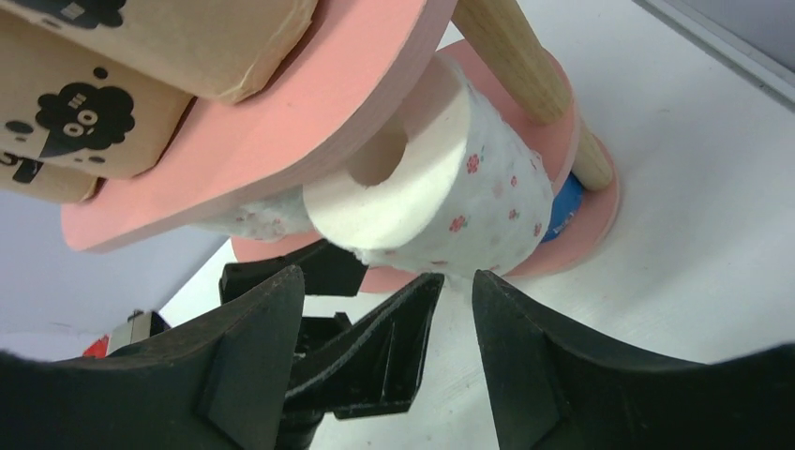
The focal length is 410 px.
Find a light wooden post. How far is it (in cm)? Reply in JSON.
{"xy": [489, 21], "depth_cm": 19.2}
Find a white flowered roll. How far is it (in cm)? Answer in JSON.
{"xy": [434, 205], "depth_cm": 18.0}
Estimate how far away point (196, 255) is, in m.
0.86
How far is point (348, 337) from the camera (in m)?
0.22
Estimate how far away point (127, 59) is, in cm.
16.8
